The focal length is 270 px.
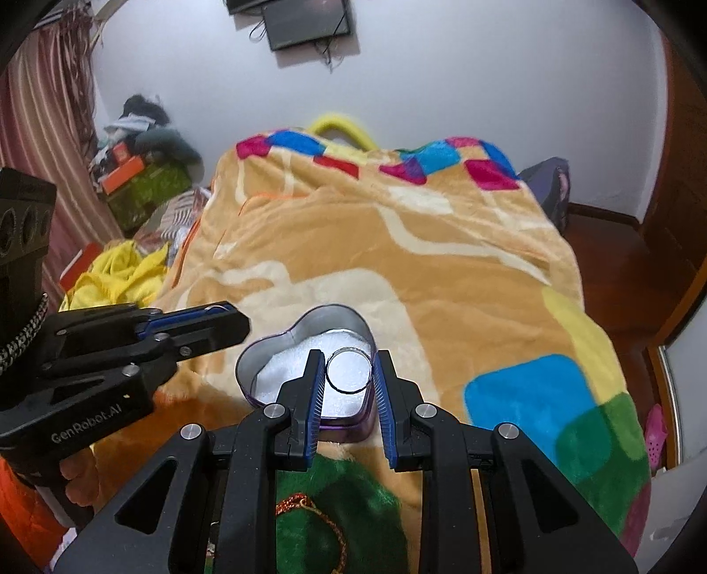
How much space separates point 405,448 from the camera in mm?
67

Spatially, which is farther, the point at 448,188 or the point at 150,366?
the point at 448,188

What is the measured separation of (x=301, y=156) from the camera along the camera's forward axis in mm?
537

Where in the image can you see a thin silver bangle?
[347, 369]

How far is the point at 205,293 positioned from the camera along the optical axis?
27.4cm

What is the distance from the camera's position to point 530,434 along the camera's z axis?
0.416ft

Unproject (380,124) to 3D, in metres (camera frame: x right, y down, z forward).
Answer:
(0.178, -0.835, 1.171)

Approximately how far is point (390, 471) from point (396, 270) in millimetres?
175

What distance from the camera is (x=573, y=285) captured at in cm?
32.3

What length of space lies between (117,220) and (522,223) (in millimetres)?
2106

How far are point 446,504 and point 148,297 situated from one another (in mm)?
603

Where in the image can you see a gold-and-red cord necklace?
[309, 507]

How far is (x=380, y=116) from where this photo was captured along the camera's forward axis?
3.725 feet

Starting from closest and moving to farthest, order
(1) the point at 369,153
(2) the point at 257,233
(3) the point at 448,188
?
(2) the point at 257,233, (3) the point at 448,188, (1) the point at 369,153

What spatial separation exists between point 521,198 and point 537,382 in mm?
458

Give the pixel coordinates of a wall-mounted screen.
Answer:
[309,21]

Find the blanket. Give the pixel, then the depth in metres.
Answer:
(441,273), 0.244 metres

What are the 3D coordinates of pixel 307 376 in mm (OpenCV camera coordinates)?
(-14, 32, 99)

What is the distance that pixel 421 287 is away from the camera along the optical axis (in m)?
0.238

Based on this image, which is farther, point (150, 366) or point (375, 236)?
point (375, 236)

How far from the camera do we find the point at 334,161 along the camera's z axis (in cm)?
57.0

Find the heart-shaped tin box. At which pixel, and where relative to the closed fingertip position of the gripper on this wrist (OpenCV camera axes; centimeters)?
(265, 348), offset (-6.0, 0.5, 6.6)
